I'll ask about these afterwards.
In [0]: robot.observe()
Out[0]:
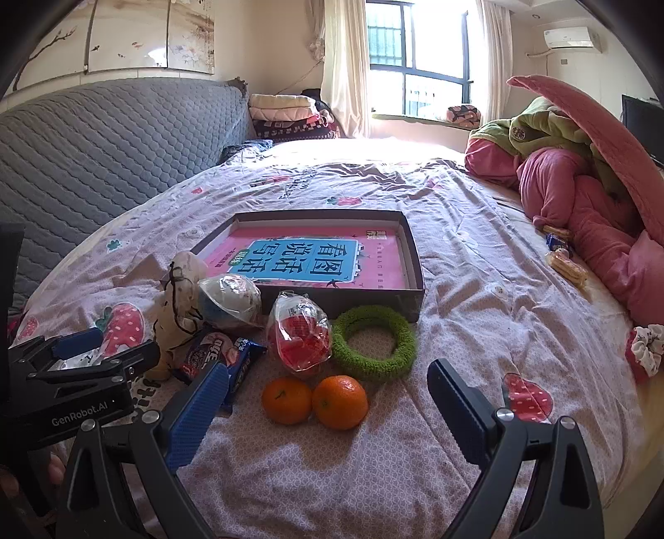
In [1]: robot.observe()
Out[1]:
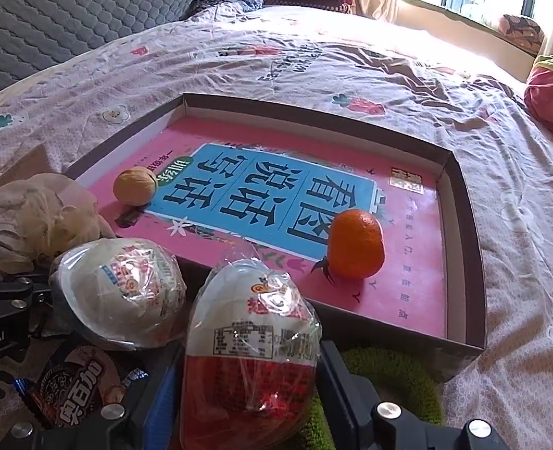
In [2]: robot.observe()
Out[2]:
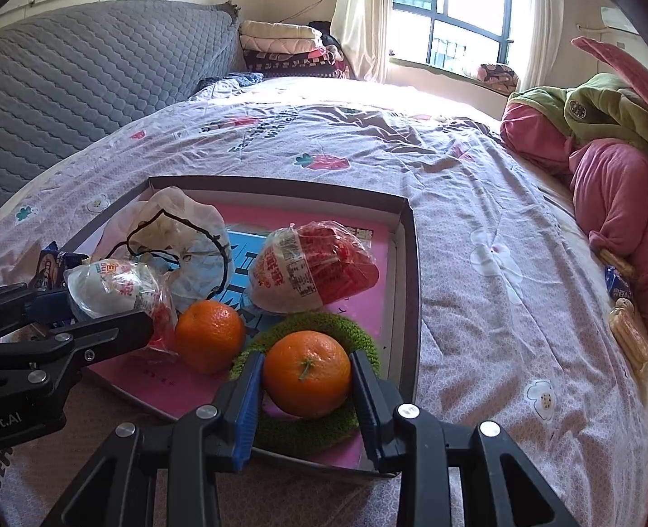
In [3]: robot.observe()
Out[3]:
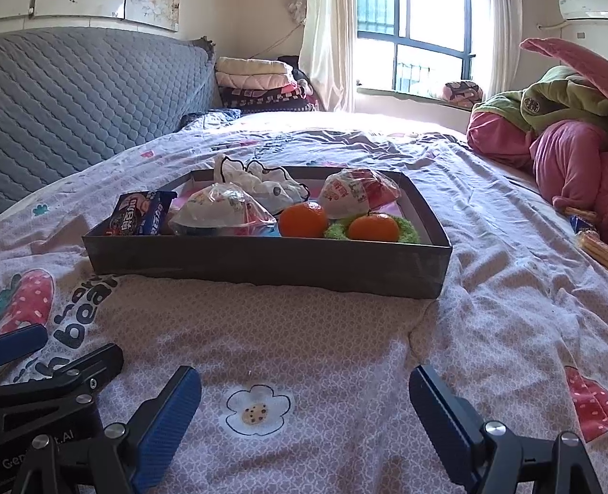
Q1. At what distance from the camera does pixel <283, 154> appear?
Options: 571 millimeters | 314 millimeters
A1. 571 millimeters

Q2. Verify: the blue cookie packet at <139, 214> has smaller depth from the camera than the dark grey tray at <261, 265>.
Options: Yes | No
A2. No

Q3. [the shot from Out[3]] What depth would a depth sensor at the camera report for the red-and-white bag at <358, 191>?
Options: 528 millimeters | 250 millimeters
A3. 250 millimeters

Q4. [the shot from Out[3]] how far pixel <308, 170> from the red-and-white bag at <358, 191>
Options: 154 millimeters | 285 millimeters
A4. 154 millimeters

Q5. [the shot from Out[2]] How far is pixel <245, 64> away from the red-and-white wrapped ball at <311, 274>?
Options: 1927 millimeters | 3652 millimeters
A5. 1927 millimeters

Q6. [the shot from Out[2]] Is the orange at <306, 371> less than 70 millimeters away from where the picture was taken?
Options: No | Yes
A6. No

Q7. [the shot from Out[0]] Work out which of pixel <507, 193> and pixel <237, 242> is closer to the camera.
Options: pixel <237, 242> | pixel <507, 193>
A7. pixel <237, 242>

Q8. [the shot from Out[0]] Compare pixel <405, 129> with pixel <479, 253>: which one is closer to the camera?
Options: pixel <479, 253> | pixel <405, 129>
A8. pixel <479, 253>

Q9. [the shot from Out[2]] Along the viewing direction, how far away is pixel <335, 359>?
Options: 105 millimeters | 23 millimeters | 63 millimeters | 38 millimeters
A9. 105 millimeters

